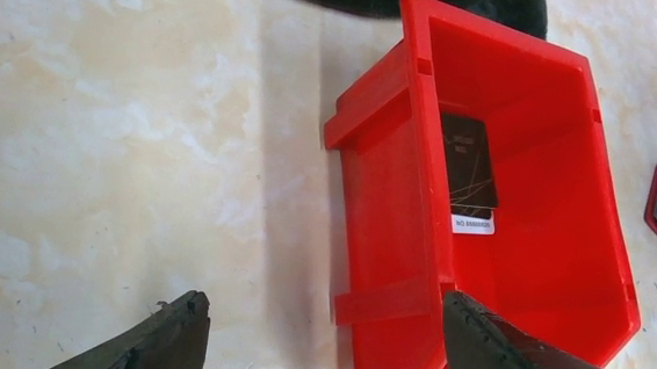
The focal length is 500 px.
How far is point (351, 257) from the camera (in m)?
0.252
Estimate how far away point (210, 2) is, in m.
0.248
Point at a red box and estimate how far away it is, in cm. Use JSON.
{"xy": [542, 270], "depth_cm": 26.4}
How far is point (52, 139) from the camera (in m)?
0.199
